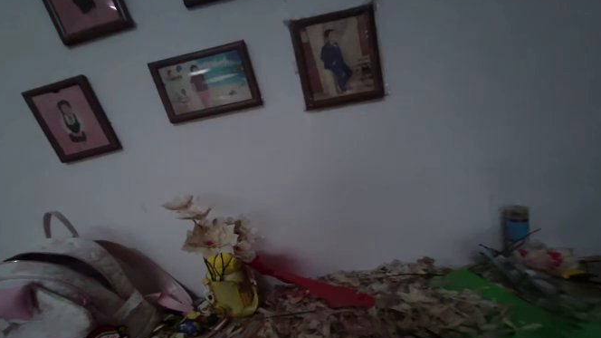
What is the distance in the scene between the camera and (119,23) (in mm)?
597

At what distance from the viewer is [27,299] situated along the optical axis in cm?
35.3

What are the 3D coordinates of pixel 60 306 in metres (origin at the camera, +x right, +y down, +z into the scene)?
(-0.385, 0.289, 0.364)

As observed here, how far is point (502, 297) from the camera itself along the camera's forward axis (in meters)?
0.515

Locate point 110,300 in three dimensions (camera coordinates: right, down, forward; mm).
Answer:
(-359, 328, 446)

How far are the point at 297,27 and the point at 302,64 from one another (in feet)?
0.264

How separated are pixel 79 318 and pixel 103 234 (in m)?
0.321

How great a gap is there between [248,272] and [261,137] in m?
0.440

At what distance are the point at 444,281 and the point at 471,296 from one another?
0.173 ft

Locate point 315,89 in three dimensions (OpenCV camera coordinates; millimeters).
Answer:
(23, -202, 618)

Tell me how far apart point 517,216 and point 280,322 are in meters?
0.564

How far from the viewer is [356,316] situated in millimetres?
494

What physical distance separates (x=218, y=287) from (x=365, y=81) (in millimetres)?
624

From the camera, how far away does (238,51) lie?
1.972 feet

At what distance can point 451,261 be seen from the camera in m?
0.688

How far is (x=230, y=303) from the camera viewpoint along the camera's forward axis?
0.528 m

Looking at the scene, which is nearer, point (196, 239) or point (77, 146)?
point (196, 239)

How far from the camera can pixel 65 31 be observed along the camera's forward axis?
23.05 inches

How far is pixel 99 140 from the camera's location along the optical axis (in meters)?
0.601
